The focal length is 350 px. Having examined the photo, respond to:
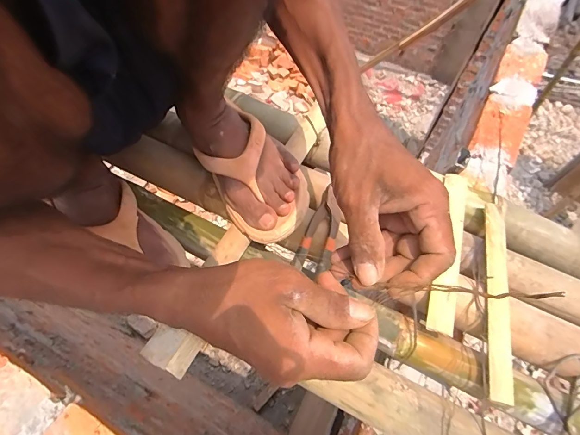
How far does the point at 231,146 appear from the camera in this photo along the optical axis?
1.397 ft

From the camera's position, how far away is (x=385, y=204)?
24.8 cm

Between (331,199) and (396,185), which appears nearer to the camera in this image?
(396,185)

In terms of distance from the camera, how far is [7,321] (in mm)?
674

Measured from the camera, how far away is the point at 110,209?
1.328 ft

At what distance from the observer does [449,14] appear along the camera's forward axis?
208.9 centimetres

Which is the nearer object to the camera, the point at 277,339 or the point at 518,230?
the point at 277,339

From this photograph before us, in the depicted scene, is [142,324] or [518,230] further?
[142,324]

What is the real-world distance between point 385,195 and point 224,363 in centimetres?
217.5

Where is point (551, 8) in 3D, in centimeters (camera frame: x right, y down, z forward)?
(58.7, -46.9, 77.4)

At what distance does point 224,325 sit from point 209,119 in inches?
10.93

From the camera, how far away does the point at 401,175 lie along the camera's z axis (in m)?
0.23

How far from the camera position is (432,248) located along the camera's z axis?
23.2 cm

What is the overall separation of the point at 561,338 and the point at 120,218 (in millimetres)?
517

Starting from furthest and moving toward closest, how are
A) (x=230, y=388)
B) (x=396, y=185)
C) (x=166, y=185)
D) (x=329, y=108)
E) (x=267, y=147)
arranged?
(x=230, y=388) → (x=166, y=185) → (x=267, y=147) → (x=329, y=108) → (x=396, y=185)

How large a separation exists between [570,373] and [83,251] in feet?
1.65

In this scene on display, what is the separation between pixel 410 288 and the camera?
0.24m

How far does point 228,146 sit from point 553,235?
441mm

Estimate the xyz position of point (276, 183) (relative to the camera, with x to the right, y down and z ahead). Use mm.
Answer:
(-18, -44, 437)

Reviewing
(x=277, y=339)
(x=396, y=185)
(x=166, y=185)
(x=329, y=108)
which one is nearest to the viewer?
(x=277, y=339)

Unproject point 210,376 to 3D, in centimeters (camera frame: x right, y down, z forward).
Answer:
(-48.4, 96.9, 209.9)

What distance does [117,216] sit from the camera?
40.5 cm

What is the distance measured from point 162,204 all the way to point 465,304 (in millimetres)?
415
